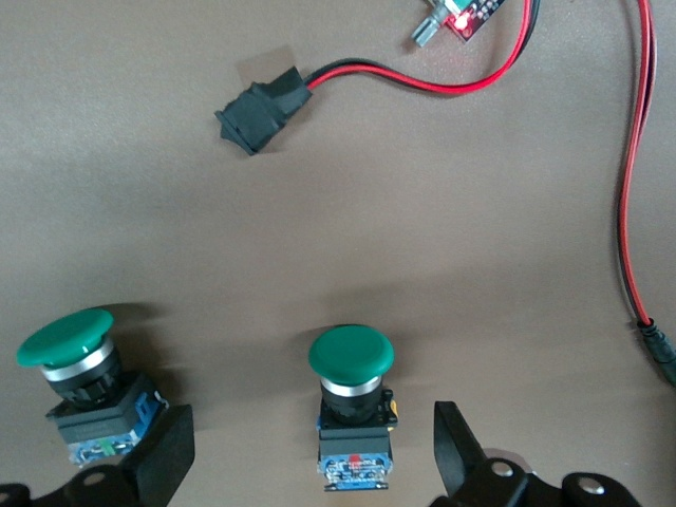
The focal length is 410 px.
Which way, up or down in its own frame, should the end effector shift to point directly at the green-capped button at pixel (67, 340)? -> Move the gripper up.
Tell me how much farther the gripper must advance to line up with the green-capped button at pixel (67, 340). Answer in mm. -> 15 mm or so.
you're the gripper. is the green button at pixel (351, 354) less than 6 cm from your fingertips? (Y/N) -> Y
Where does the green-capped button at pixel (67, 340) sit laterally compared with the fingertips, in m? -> Just about 0.110 m left.
